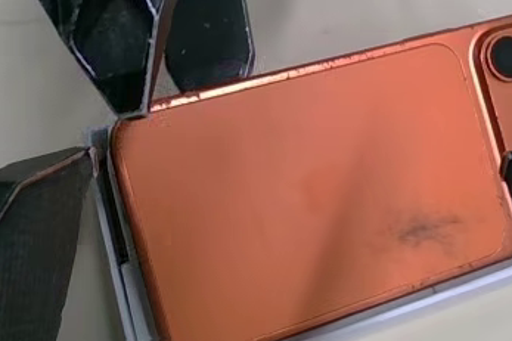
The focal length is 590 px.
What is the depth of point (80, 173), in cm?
9.5
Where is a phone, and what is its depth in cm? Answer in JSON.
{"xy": [309, 195], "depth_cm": 15.8}
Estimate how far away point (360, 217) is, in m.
0.161
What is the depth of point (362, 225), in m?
0.161
